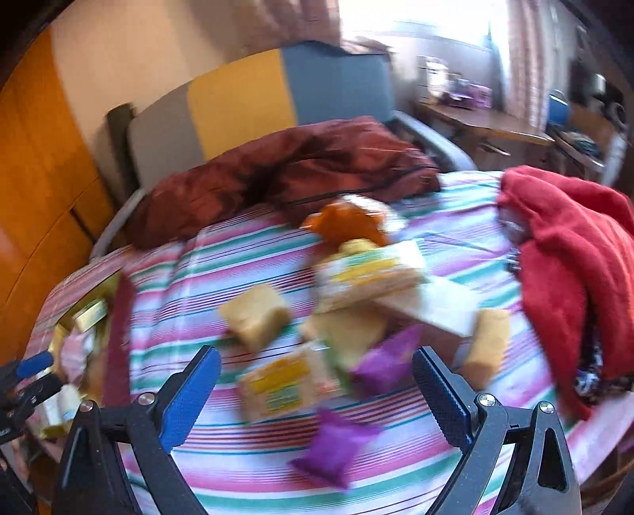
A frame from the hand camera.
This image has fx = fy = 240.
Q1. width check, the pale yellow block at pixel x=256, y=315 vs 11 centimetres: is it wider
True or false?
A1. False.

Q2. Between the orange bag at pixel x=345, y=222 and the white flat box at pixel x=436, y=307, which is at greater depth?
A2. The orange bag.

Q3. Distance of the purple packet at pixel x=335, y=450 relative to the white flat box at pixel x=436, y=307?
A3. Roughly 13.9 centimetres.

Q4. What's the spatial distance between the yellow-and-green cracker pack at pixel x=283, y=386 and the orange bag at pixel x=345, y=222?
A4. Roughly 19.6 centimetres.

